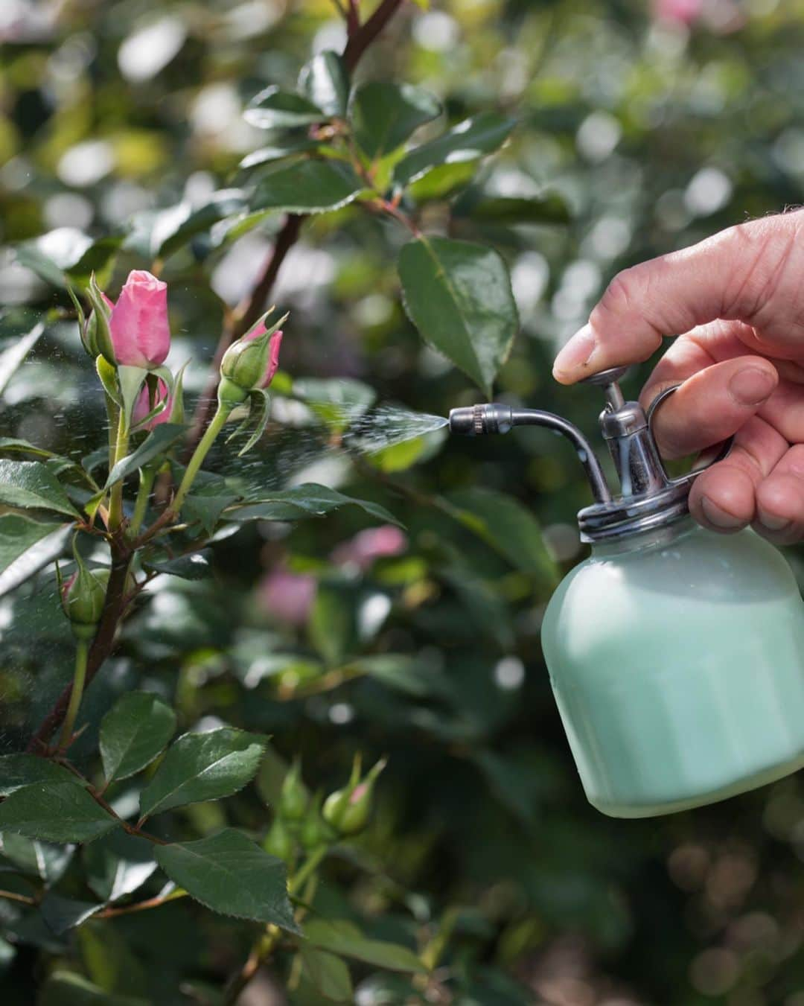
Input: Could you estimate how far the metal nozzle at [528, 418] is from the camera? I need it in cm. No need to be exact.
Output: ~54 cm.
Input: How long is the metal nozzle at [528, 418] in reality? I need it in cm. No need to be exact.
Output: ~5 cm.
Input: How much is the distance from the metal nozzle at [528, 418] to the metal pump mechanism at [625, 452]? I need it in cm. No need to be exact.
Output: ~3 cm.
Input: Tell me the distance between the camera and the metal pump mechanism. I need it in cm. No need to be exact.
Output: ~54 cm.
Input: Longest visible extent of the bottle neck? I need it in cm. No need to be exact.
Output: ~3 cm.
